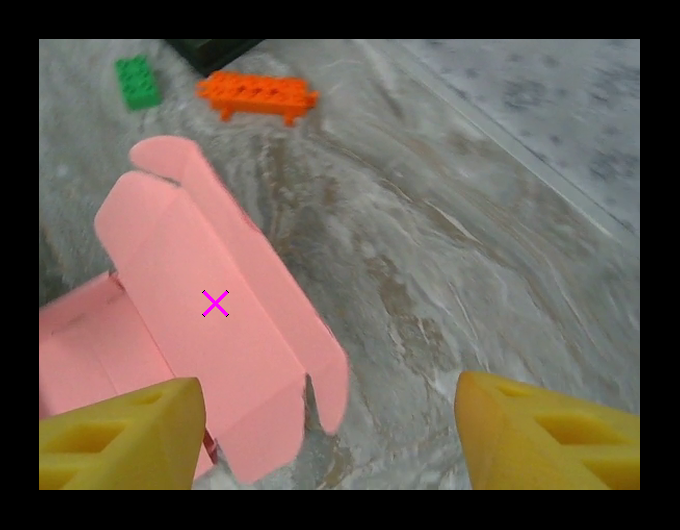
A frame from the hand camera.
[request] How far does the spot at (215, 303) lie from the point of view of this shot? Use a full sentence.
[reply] From where the picture was taken, the spot at (215, 303) is about 26.1 cm away.
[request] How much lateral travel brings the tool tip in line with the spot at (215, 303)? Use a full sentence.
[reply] Compared with the fingertips, the spot at (215, 303) sits off to the side by 7.1 cm to the left.
